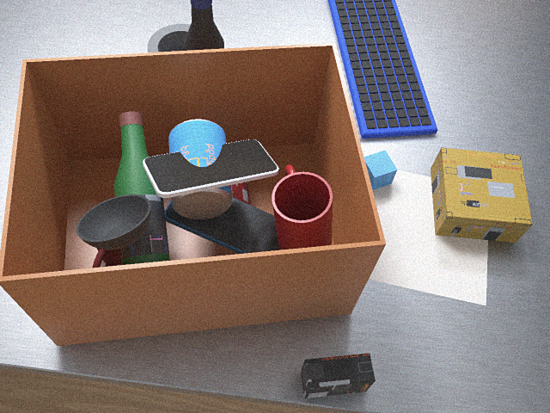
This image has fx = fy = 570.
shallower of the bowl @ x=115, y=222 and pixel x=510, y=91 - the bowl @ x=115, y=222
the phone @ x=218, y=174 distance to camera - 68.1 centimetres
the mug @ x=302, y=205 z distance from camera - 73.8 centimetres
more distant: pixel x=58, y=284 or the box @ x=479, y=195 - the box @ x=479, y=195
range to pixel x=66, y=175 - 86.8 centimetres
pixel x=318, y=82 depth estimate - 81.6 centimetres
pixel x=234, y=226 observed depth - 74.3 centimetres
